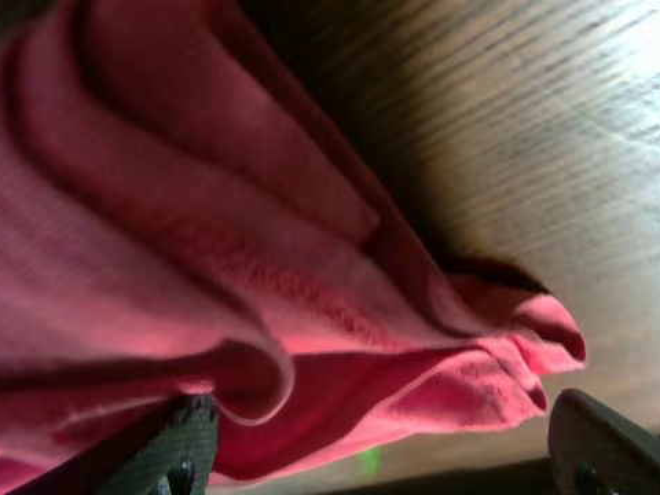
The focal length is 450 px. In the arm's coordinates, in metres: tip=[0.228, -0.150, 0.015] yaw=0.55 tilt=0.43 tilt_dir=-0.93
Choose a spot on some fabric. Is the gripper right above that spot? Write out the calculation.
Fabric: pixel (187, 255)
Spot straight below the gripper: (381, 352)
Error right in the picture ≈ -0.032 m
Error up in the picture ≈ 0.036 m
Picture right, in the arm's axes = (cos(yaw), sin(yaw)) = (cos(0.55), sin(0.55)) = (0.853, 0.523)
Picture up, in the arm's axes = (-sin(yaw), cos(yaw)) = (-0.523, 0.853)
Move = error right · picture right + error up · picture up = -0.032 · (0.853, 0.523) + 0.036 · (-0.523, 0.853) = (-0.046, 0.014) m
Target = tip + move = (0.228, -0.150) + (-0.046, 0.014) = (0.182, -0.136) m
Distance to move = √((-0.046)² + 0.014²) = 0.048 m
Lined up (within 0.02 m)? 0.048 ≥ 0.02, so no
